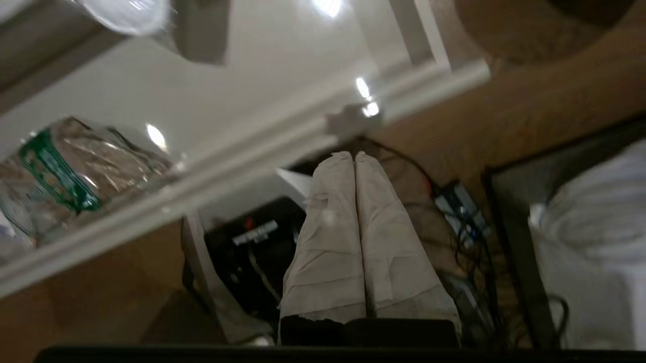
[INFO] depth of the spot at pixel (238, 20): 20 inches
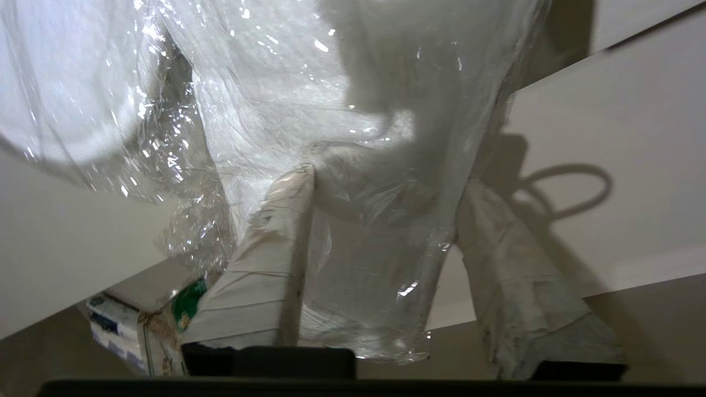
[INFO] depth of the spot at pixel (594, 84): 10 inches
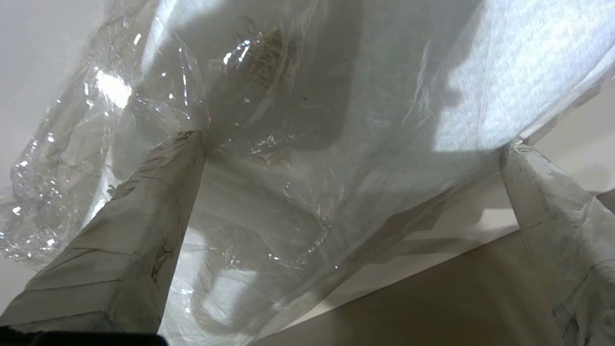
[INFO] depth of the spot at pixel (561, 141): 5 inches
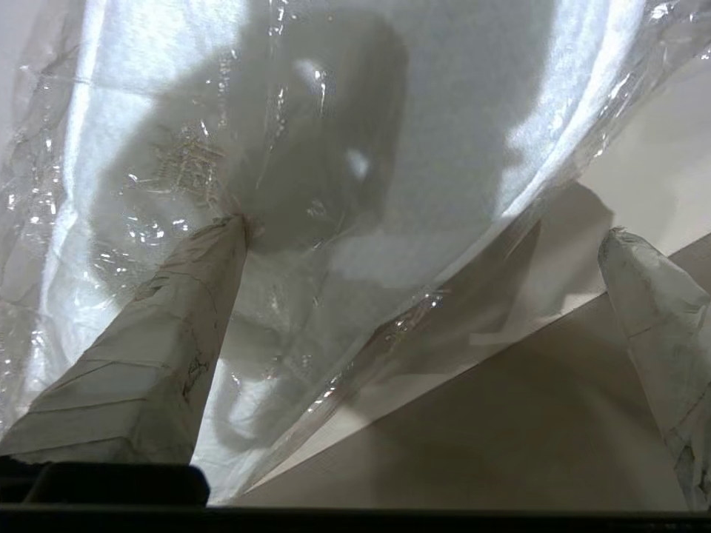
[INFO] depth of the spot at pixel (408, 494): 7 inches
